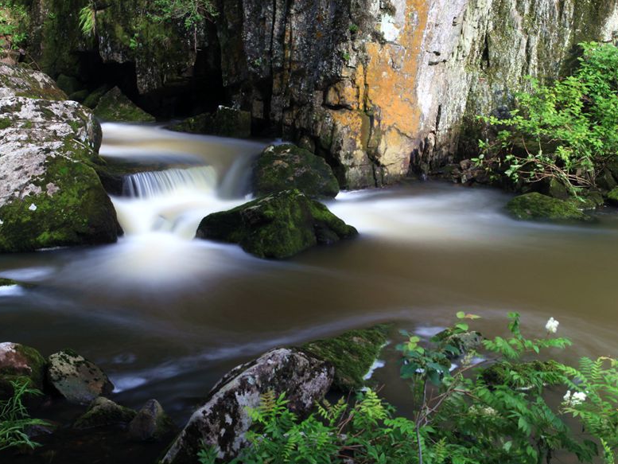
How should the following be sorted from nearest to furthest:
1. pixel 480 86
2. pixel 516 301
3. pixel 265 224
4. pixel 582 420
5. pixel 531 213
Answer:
pixel 582 420 < pixel 516 301 < pixel 265 224 < pixel 531 213 < pixel 480 86

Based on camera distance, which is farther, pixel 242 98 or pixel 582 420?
pixel 242 98

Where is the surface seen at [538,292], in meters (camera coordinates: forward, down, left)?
(6.38, 0.63, -2.38)

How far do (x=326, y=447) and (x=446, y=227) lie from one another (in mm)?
6540

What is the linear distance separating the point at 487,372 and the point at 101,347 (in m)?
2.92

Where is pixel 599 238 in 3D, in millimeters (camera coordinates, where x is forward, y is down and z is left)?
(8332, 85, -3918)

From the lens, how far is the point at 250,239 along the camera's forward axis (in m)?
7.25

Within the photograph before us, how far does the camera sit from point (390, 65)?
32.3ft

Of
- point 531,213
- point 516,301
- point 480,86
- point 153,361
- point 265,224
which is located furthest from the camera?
point 480,86

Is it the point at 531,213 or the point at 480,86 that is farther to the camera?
the point at 480,86

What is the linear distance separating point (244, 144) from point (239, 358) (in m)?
6.67

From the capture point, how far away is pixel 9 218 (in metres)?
6.70

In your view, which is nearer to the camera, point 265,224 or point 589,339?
point 589,339

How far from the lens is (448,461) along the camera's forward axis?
2638 mm

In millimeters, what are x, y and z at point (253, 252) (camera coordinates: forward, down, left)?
(7124, 247, 666)

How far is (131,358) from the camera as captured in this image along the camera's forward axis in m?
4.57

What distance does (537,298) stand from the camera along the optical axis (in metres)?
6.22

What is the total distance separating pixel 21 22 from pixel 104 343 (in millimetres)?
14241

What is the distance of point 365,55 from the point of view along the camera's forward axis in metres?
9.64

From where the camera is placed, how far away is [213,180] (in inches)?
376

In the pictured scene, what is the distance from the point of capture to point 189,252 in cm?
724

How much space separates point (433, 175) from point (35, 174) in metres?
6.99

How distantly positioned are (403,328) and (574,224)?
15.3 ft
